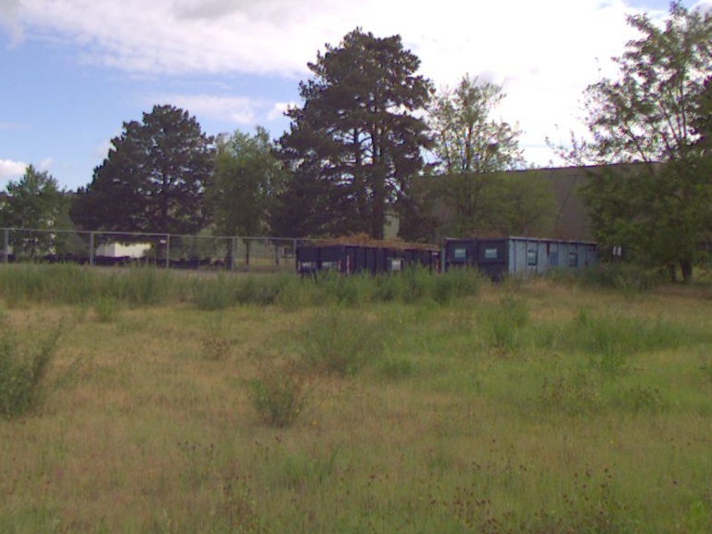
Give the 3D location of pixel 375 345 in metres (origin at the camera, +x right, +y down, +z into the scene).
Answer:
(0.24, 1.06, 13.22)

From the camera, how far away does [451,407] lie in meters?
8.84

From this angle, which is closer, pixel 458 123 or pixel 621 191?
pixel 621 191

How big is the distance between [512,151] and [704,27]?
107ft

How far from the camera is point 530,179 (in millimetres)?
71758

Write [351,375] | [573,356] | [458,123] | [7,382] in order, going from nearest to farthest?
1. [7,382]
2. [351,375]
3. [573,356]
4. [458,123]

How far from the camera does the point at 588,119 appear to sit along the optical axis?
3705cm

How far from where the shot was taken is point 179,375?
1011 cm

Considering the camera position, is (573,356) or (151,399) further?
(573,356)

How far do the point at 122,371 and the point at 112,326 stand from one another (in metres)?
5.55

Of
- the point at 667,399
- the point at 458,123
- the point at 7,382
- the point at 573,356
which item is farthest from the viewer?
the point at 458,123

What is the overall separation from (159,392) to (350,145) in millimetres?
65285

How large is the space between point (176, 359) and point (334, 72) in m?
64.3

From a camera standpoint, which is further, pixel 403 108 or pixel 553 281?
pixel 403 108

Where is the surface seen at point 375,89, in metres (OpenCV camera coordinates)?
(1.31, -13.22, 72.23)

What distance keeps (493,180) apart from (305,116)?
1475 cm

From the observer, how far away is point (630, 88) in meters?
34.4

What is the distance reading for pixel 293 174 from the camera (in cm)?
7625

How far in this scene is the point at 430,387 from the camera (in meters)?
10.1

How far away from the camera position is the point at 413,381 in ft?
33.6

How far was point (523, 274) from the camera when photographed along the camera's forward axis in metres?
29.1

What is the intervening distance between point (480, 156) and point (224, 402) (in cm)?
6506

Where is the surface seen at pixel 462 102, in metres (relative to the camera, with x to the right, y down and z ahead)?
(8.17, -12.56, 75.13)
